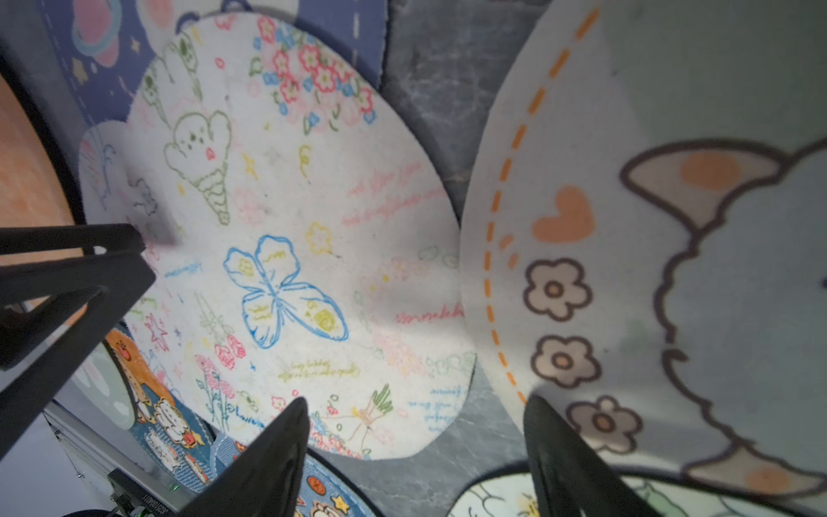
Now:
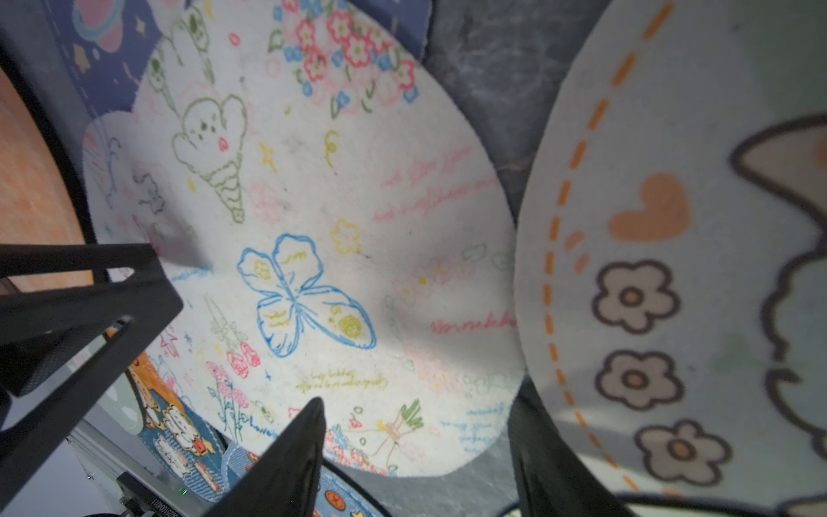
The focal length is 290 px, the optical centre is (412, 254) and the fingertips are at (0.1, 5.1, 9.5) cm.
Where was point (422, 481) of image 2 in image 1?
[393, 462]
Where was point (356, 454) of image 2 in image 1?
[334, 439]
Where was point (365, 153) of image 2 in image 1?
[334, 165]
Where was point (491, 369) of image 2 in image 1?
[448, 353]
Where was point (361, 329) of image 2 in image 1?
[334, 322]
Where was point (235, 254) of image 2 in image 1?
[221, 253]
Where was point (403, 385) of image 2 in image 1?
[373, 372]
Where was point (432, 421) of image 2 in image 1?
[400, 403]
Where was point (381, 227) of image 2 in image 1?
[349, 230]
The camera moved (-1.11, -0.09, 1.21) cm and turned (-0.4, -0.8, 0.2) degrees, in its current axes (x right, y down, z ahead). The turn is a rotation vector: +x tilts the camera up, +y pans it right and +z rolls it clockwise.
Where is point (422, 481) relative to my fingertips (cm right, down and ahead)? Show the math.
Same point in image 1: (393, 462)
Lens distortion: small
Without the rotation = (393, 462) rotated by (0.4, 0.8, -0.2) degrees = (398, 459)
Disparity in x = 398 - 422 = -24 px
Pixels from centre = 398 - 412 = -14 px
Depth = (focal length * move right - pixels from centre * move ahead) / disparity = (290 * (-1.11) - (-14) * 1.21) / (-24) = (-321.9 - (-16.94)) / (-24) = -304.96 / (-24) = 12.7 cm
Right of the camera ~ 0.4 cm
Down from the camera ~ 9.3 cm
From the fingertips = (right, down, depth) - fingertips = (0.4, 9.3, 12.7) - (0.1, 5.1, 9.5) = (0.3, 4.2, 3.2) cm
Between the fingers? no
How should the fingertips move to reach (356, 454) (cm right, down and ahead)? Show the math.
Same point in image 1: (334, 439)
Lens distortion: small
Without the rotation = (334, 439) rotated by (0.4, 0.8, -0.2) degrees = (339, 436)
Disparity in y = 436 - 454 = -18 px
Pixels from centre = 436 - 254 = 182 px
Depth = (focal length * move down - pixels from centre * move ahead) / disparity = (290 * (-0.09) - 182 * 1.21) / (-18) = (-26.1 - 220.22) / (-18) = -246.32 / (-18) = 13.7 cm
Right of the camera ~ -2.7 cm
Down from the camera ~ 8.8 cm
From the fingertips = (right, down, depth) - fingertips = (-2.7, 8.8, 13.7) - (0.1, 5.1, 9.5) = (-2.8, 3.7, 4.2) cm
Between the fingers? no
